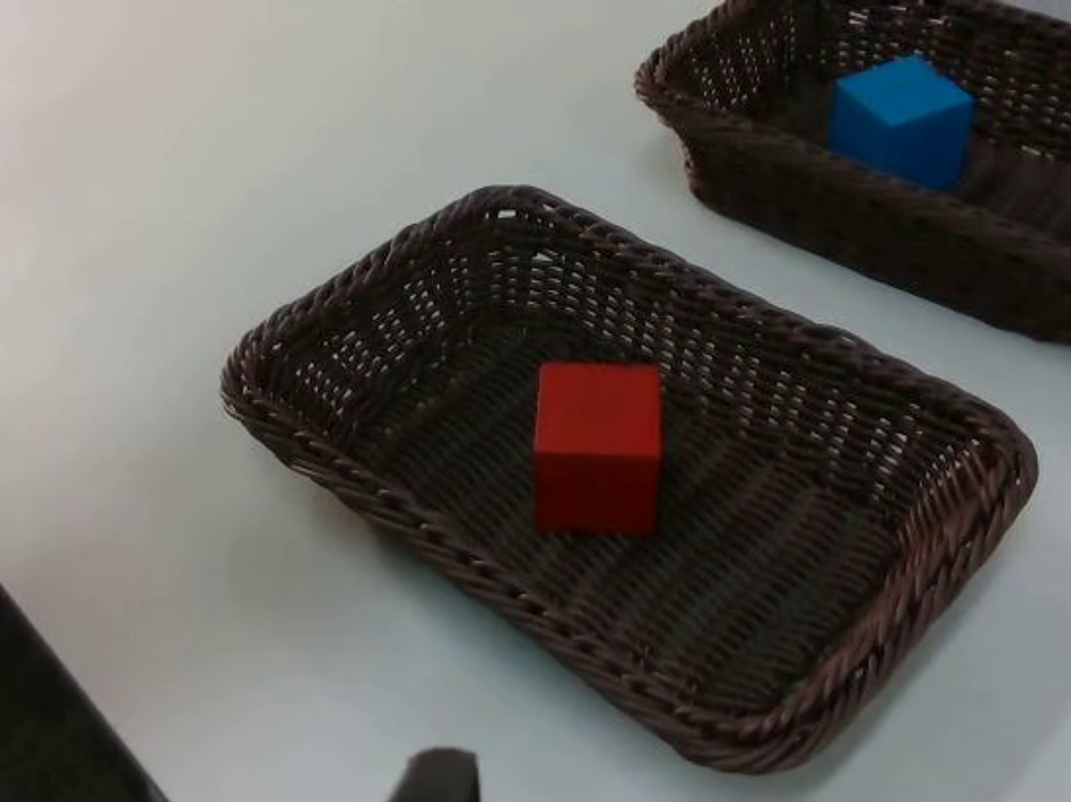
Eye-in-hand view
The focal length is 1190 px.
Prompt: Sliding the red cube at column 597, row 440 toward the blue cube at column 903, row 116? Push it left or right, as the camera sees it?
Response: right

Prompt: If the image were flipped so that left becomes right, which side of the blue cube at column 903, row 116 would the red cube at column 597, row 440 be on, left or right?
Response: right

